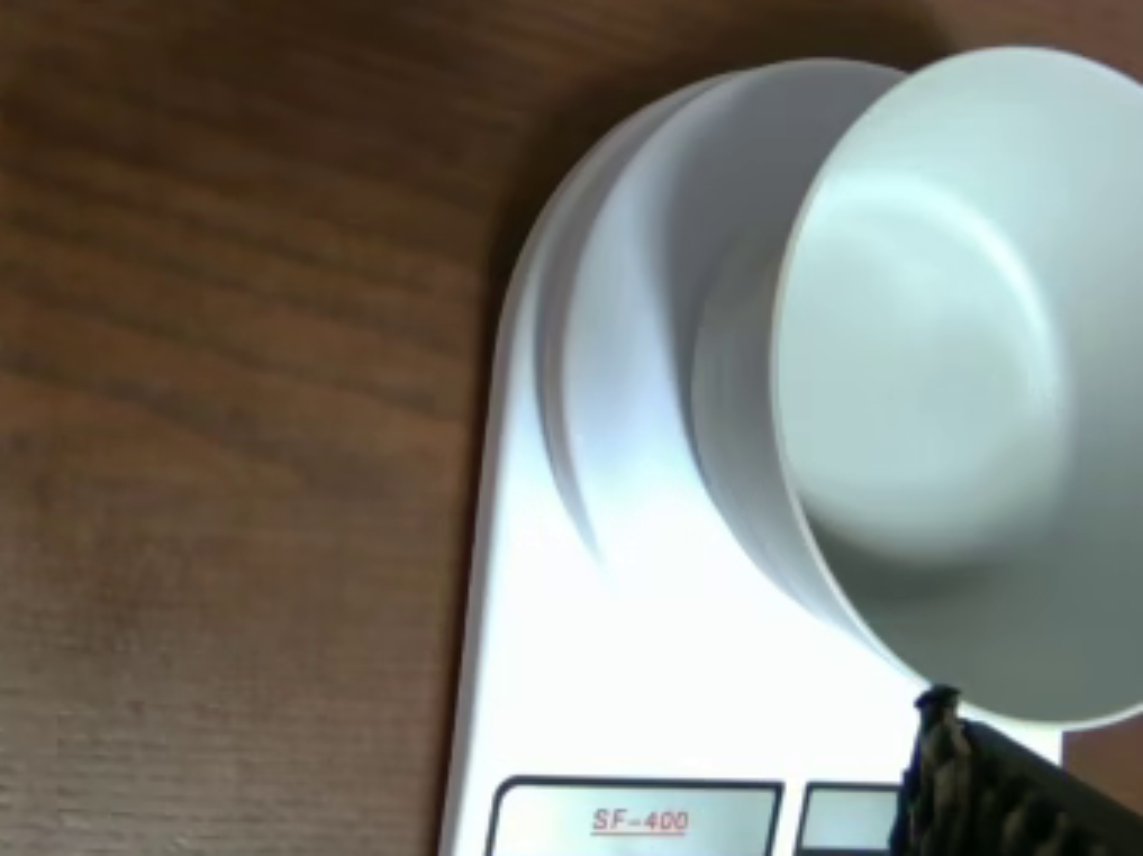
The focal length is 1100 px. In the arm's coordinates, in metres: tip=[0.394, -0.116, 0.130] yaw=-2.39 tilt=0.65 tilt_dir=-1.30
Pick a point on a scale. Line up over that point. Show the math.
Scale: at (686, 726)
Where the gripper would land: (215, 628)
Error right in the picture: about 0.095 m
Error up in the picture: about -0.020 m
Picture right, in the arm's axes = (cos(yaw), sin(yaw)) = (cos(-2.39), sin(-2.39)) = (-0.731, -0.683)
Picture up, in the arm's axes = (-sin(yaw), cos(yaw)) = (0.683, -0.731)
Move = error right * picture right + error up * picture up = 0.095 * (-0.731, -0.683) + (-0.020) * (0.683, -0.731) = (-0.083, -0.050) m
Goal = tip + move = (0.394, -0.116) + (-0.083, -0.050) = (0.311, -0.166) m
Length of the move = sqrt((-0.083)^2 + (-0.050)^2) = 0.097 m
Already lined up (within 0.02 m)? 0.097 >= 0.02, so no
